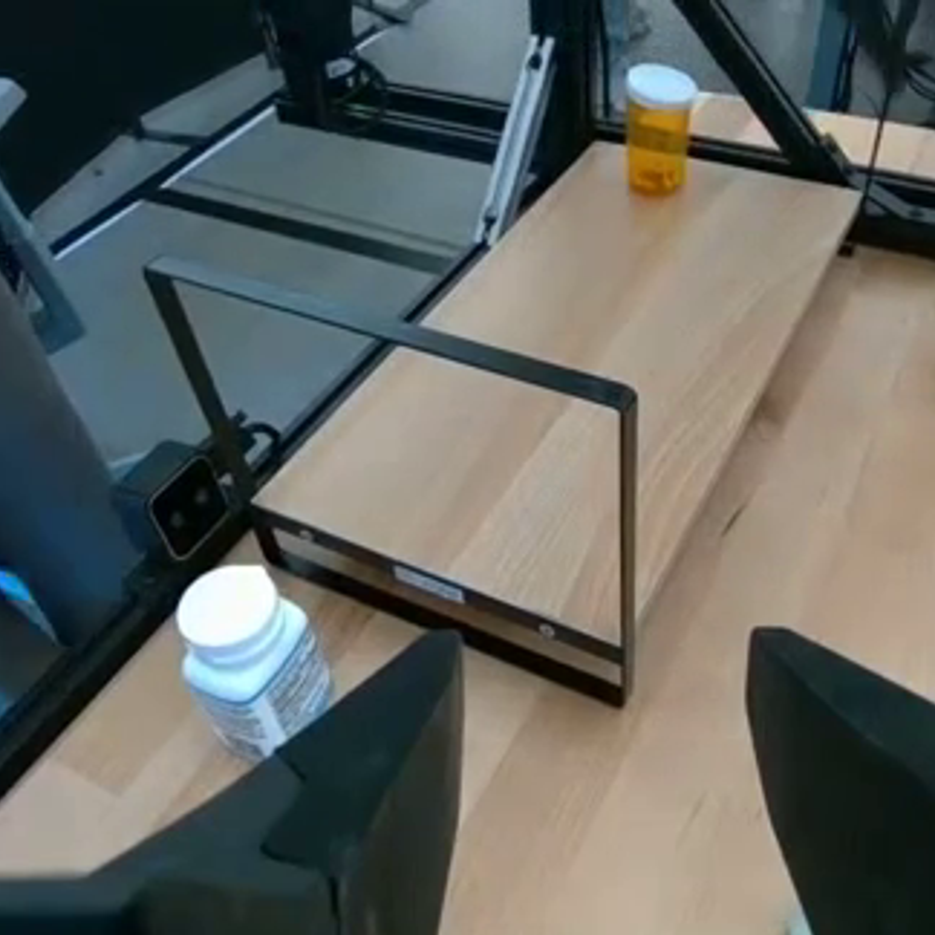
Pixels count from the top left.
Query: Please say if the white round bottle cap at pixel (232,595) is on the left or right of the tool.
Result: left
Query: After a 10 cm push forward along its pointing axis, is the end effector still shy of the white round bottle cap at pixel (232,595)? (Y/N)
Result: Y.
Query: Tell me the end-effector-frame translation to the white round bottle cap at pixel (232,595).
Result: 13.0 cm left, then 10.5 cm down, then 23.8 cm forward.
